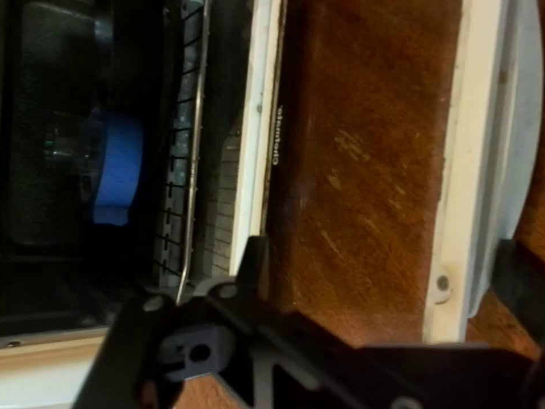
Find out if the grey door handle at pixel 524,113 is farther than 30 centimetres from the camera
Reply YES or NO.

NO

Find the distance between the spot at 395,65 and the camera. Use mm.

Somewhere near 230 millimetres.

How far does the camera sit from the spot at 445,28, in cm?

That's 20.5 centimetres.

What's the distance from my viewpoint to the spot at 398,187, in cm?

About 22.4 centimetres from the camera.

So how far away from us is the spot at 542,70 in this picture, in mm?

I'd say 156 millimetres.

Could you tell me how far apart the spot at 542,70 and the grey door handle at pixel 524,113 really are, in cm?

2.0 centimetres or so.

